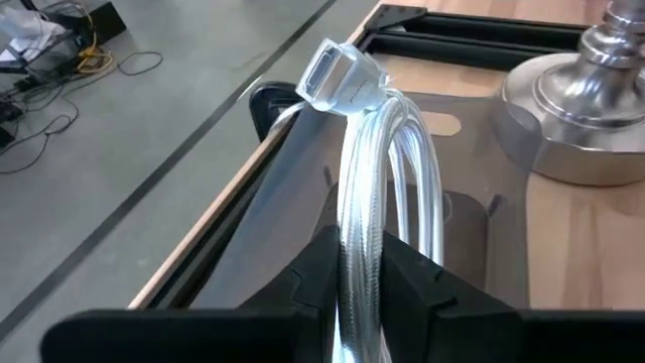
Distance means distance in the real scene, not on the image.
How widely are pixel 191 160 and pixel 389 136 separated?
5.265ft

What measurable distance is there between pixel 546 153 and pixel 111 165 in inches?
72.67

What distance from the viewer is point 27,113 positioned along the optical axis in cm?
198.8

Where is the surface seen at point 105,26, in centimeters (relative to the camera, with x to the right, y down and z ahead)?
(-165.4, -118.7, 242.6)

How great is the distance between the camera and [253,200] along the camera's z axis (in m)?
0.265

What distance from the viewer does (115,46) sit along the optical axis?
7.929 feet

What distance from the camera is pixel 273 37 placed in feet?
7.262

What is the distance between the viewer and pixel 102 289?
1194mm

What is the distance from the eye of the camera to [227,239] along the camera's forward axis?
0.246 metres

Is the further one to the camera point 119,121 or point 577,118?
point 119,121

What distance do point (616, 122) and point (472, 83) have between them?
0.133 meters

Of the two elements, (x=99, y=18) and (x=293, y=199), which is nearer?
(x=293, y=199)

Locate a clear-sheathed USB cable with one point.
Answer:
(378, 192)

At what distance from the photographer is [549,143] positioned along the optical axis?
239 millimetres

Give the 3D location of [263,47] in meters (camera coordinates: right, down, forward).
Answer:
(-0.409, -0.904, 2.152)

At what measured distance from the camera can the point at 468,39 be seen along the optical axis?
0.357 meters

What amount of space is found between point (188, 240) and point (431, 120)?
0.775 ft

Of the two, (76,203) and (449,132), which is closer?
(449,132)
